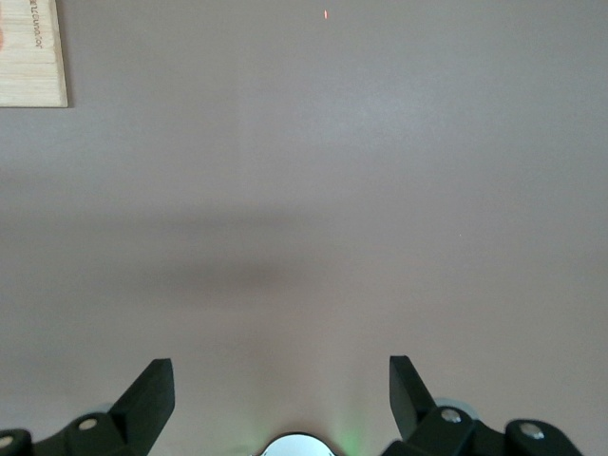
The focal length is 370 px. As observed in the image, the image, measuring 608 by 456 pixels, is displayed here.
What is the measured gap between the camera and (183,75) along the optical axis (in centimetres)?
58.1

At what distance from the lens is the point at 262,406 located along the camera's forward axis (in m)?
0.698

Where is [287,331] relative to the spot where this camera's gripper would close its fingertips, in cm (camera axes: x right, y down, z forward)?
(-2.4, 12.4, 50.2)

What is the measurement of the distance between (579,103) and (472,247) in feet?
0.914

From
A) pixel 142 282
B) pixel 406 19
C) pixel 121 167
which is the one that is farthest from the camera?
pixel 142 282

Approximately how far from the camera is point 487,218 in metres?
0.615

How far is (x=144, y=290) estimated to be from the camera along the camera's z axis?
0.656 m

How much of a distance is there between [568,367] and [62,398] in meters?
0.956

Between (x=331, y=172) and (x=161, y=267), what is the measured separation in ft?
1.110

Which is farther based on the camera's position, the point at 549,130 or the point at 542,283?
the point at 542,283

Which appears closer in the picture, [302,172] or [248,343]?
[302,172]

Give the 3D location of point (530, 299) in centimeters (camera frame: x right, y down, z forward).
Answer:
(39.5, 12.4, 64.2)

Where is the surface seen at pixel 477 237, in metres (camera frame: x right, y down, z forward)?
(0.290, 0.013, 0.622)

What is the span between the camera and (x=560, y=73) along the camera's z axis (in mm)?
567

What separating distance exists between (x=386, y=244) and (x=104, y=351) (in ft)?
1.817

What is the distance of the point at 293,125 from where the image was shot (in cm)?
59.3

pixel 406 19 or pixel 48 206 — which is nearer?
pixel 406 19

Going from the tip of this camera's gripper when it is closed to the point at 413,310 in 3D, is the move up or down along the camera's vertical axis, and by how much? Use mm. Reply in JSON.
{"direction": "down", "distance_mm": 83}

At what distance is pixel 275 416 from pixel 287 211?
399 millimetres

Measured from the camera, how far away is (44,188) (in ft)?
2.041

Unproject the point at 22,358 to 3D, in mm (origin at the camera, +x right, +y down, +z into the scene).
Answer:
(-537, 244, 689)

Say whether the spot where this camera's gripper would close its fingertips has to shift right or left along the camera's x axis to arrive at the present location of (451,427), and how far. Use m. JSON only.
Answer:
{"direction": "right", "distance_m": 0.050}

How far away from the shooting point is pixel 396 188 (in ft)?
1.998

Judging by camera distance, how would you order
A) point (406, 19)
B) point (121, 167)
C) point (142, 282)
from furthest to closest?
point (142, 282) > point (121, 167) > point (406, 19)

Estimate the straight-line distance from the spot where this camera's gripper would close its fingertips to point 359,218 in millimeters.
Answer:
474

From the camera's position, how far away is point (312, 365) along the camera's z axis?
678 mm

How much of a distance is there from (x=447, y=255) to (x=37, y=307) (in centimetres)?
74.3
